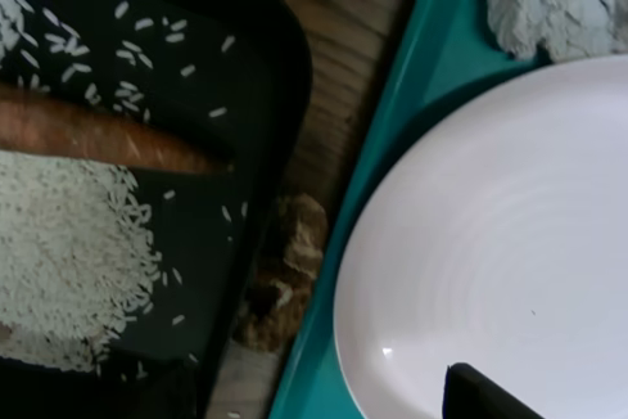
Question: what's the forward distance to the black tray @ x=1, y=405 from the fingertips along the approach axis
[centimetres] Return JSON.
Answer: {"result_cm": 7.0}

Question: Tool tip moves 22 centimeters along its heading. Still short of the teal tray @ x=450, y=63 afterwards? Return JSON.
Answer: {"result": false}

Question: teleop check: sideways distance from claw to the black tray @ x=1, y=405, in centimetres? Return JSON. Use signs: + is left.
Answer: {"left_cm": 15.3}

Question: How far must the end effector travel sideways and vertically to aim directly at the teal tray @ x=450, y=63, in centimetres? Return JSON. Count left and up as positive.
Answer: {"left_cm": -4.6, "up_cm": 6.1}

